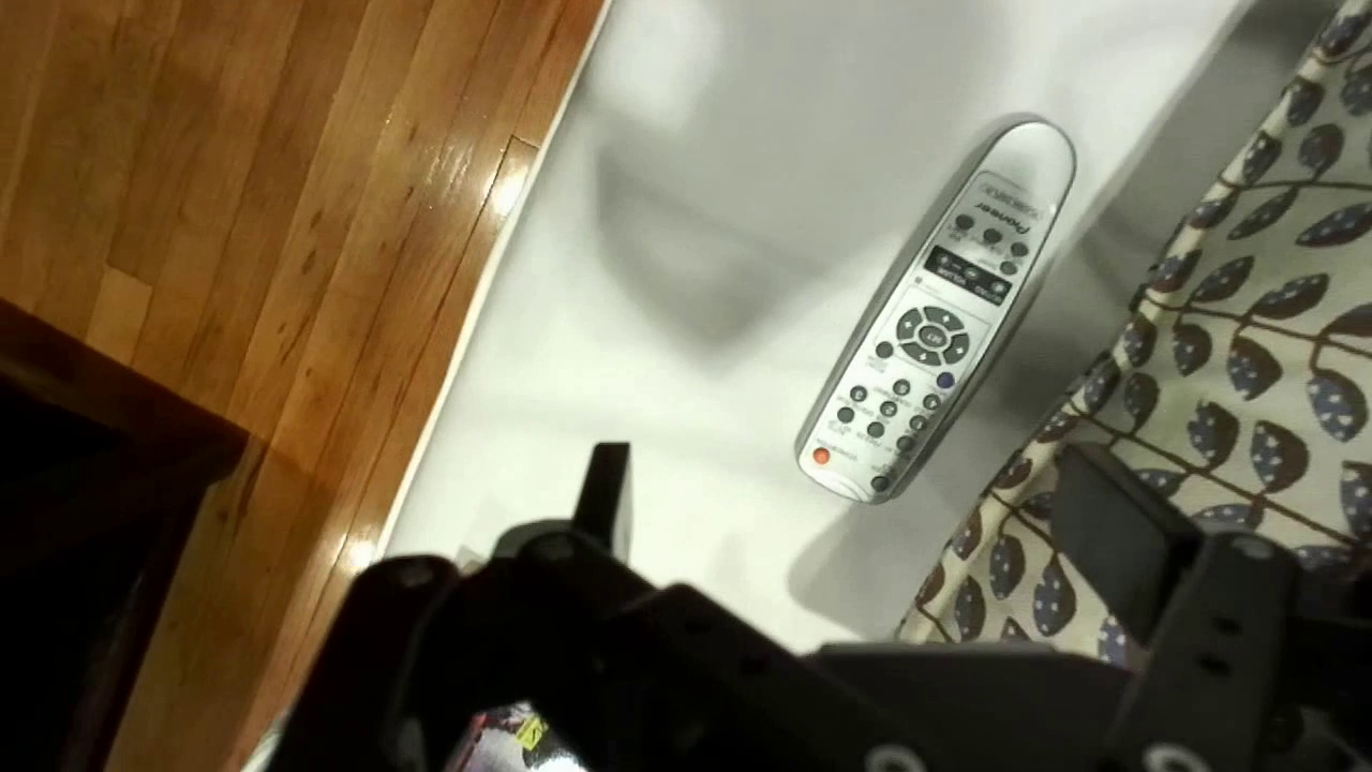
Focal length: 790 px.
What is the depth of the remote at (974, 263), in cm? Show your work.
Actual span ≈ 16.5 cm
Edge pixels: (833, 491), (1057, 129)
Span in the image = √((1057 - 833)² + (491 - 129)²) = 426 px
Depth = focal length × actual span / span in the image = 790 × 16.5 / 426 = 30.6 cm
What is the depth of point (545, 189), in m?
0.334
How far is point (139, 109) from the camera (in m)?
0.903
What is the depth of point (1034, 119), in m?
0.302
